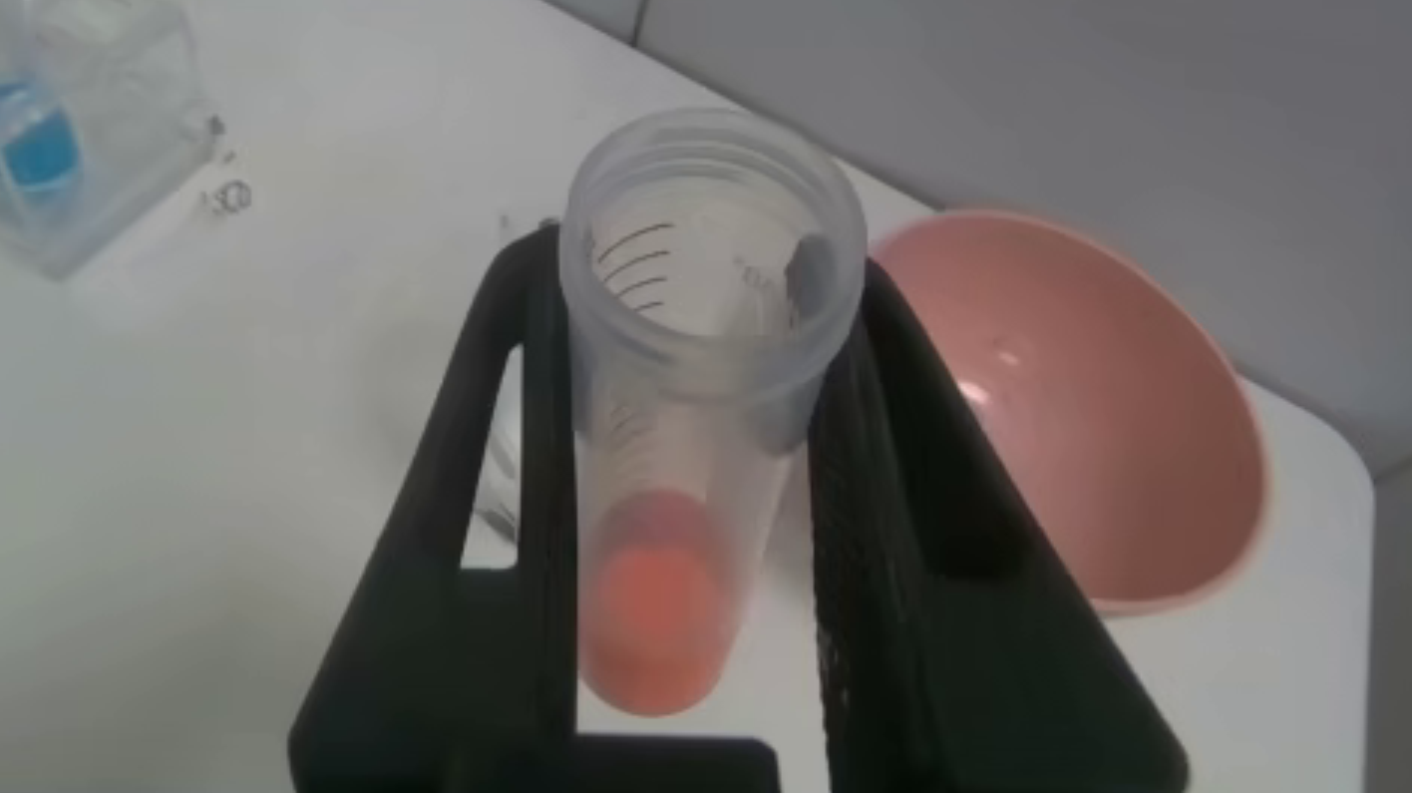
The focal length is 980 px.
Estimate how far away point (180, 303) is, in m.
0.358
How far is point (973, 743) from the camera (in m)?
0.065
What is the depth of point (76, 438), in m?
0.321
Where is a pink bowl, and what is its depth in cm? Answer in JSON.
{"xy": [1093, 372], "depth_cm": 37.1}
